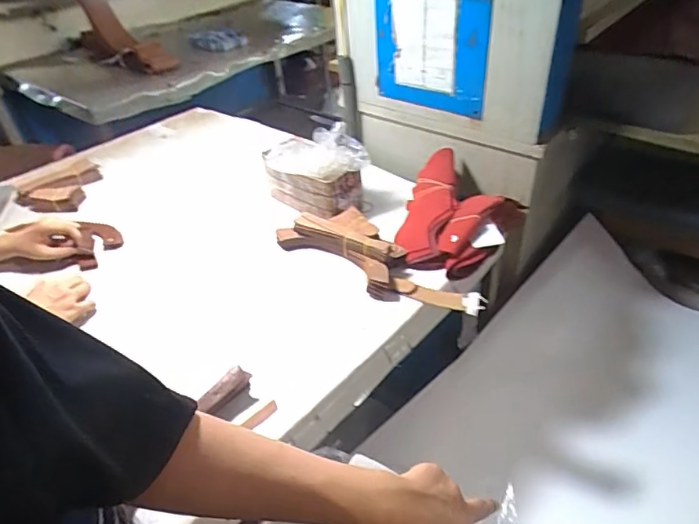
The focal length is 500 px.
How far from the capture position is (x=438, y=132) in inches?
41.20

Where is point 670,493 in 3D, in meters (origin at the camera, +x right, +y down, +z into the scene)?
(0.553, 0.398, 0.827)

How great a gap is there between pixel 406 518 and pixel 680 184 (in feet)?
3.121

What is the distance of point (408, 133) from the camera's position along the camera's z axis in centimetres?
112.8

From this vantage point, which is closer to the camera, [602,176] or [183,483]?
[183,483]

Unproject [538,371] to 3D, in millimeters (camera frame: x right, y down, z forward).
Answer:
(403, 233, 1035)

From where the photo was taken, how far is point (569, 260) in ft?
3.872

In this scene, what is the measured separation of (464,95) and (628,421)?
71.0 cm

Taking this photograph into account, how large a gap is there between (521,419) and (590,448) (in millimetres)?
168

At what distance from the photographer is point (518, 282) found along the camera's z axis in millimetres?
1080

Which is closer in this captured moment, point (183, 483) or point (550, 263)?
point (183, 483)

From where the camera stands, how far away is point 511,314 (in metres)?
1.034

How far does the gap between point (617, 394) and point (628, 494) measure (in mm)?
200

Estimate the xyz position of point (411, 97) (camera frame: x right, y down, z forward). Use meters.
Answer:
(0.132, -0.348, 1.043)

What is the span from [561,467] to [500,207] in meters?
0.513

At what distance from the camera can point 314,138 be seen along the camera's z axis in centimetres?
102.9

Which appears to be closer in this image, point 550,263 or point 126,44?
point 550,263

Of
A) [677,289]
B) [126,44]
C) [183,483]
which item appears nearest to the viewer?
[183,483]

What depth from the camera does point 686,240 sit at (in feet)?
3.561

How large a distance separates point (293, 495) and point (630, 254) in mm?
1112

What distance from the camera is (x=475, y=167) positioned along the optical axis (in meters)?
1.049

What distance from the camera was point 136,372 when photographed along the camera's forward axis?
0.378 metres

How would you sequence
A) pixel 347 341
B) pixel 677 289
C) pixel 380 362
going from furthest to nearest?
pixel 677 289 → pixel 347 341 → pixel 380 362
